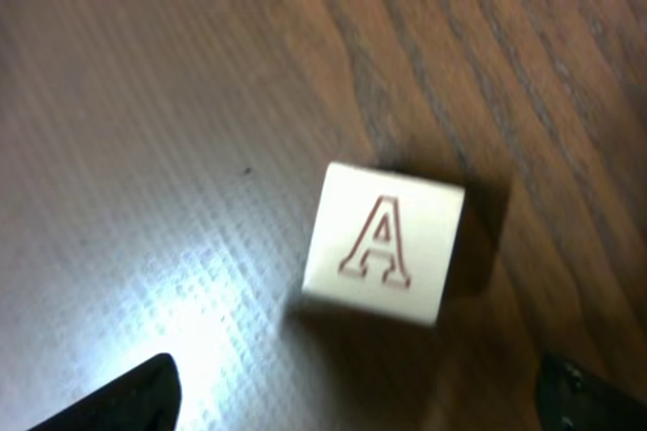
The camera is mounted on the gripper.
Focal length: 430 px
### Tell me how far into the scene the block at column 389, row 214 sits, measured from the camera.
about 3.6 inches

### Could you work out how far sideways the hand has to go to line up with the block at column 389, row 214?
0.3 inches right

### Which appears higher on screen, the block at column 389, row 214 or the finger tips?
the block at column 389, row 214

